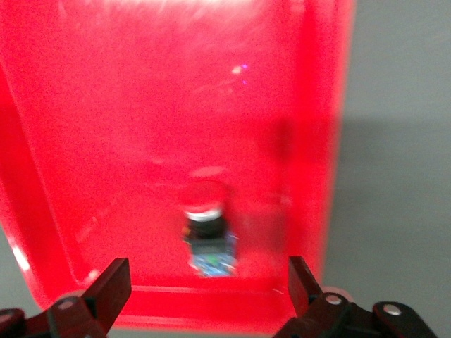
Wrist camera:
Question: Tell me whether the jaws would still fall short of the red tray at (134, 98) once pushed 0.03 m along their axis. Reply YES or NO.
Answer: YES

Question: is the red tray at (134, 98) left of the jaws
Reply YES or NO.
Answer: YES

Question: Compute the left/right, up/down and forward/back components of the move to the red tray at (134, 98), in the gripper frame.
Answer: left: 0.060 m, up: 0.113 m, forward: 0.051 m

